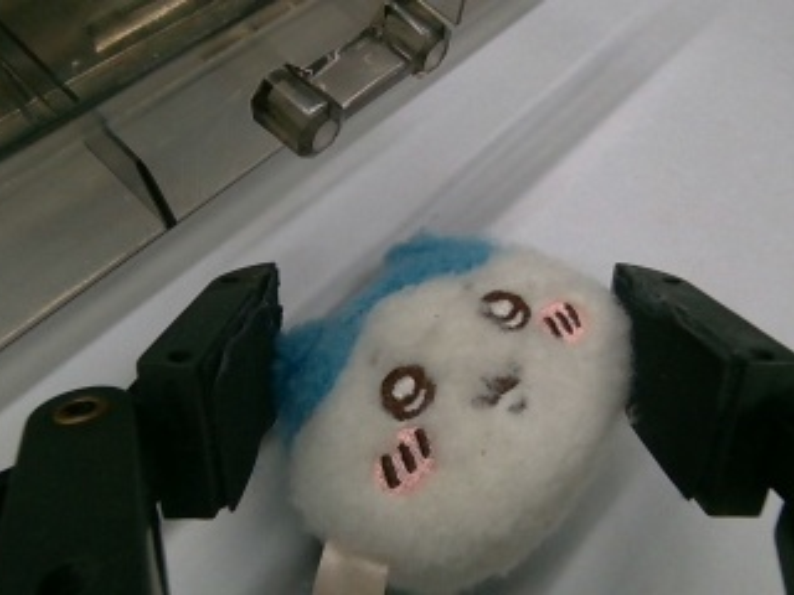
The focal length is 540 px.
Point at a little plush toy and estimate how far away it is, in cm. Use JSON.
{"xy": [460, 397], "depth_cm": 7.5}
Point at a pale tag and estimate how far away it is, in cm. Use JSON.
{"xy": [353, 571], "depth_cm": 7.1}
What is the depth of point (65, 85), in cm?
13.8
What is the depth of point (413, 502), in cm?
7.1
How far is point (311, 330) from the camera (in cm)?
8.8
